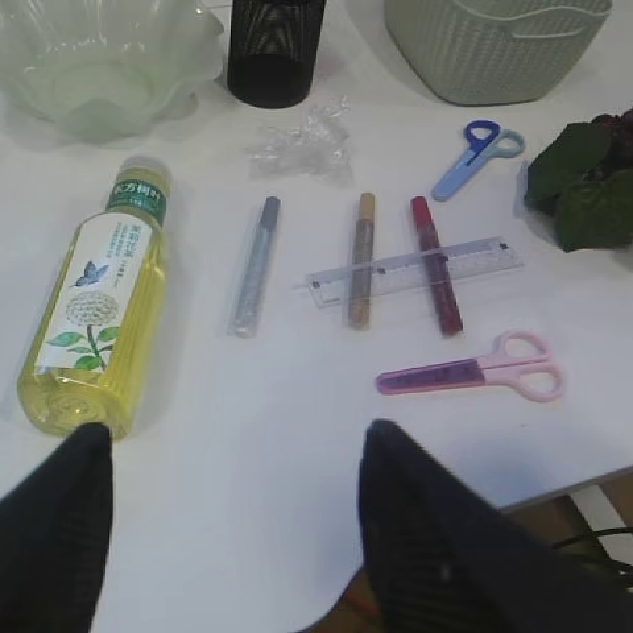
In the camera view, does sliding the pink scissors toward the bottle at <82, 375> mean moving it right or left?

Left.

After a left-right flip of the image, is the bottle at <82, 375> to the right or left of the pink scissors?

Right.

